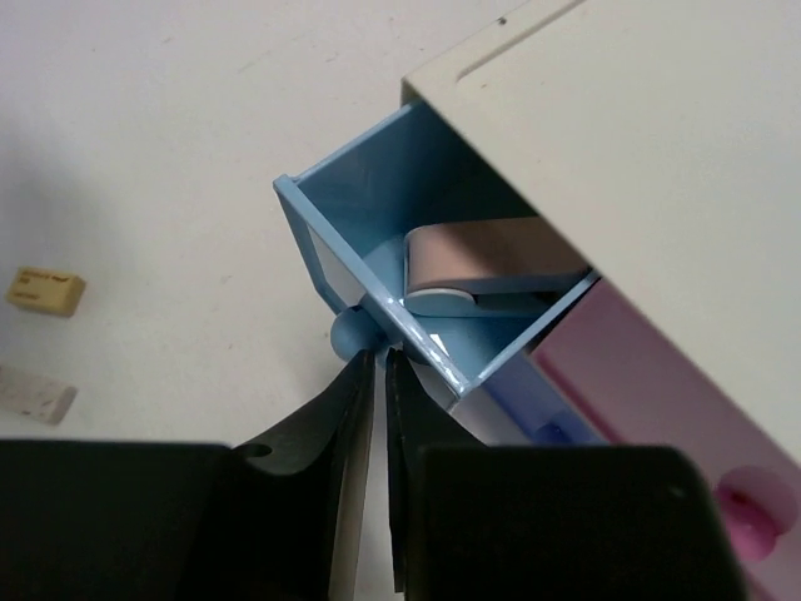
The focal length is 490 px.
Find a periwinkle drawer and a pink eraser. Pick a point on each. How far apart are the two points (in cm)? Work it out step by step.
Periwinkle drawer: at (541, 423), depth ≈ 23.6 cm
Pink eraser: at (488, 254), depth ≈ 16.3 cm
Gap across the image ≈ 8.3 cm
Depth gap = 23.6 - 16.3 = 7.3 cm
Distance = √(gap across the image² + depth gap²) = √(8.3² + 7.3²) = 11.1 cm
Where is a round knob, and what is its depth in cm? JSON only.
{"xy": [348, 336], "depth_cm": 15.2}
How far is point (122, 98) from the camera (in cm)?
33.6
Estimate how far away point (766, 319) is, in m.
0.116
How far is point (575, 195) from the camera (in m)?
0.127
